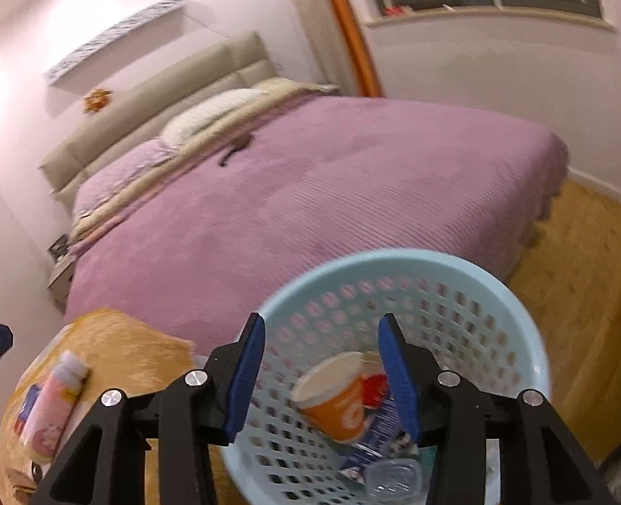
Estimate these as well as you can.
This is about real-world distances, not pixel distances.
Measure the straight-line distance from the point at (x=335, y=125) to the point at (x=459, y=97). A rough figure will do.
roughly 981 millimeters
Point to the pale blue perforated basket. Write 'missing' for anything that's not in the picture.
(x=492, y=295)
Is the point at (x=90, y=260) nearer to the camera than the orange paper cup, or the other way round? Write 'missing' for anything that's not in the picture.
the orange paper cup
